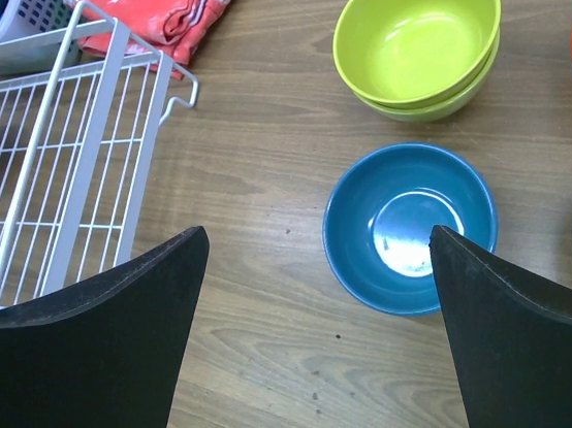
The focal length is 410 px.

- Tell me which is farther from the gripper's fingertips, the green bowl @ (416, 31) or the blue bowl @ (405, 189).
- the green bowl
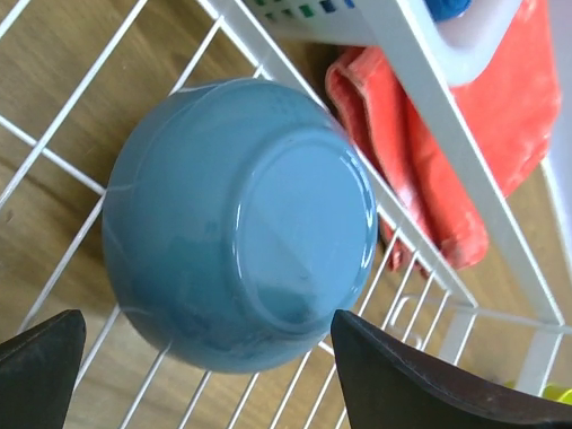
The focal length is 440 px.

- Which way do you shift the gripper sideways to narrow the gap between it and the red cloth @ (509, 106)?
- right
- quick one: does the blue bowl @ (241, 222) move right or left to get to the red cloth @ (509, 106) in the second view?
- right
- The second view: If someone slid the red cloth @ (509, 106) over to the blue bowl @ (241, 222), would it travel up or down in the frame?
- down
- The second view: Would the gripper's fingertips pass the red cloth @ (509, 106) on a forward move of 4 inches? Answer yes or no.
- no
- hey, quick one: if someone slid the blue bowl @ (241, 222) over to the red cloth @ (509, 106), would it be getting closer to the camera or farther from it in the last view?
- farther
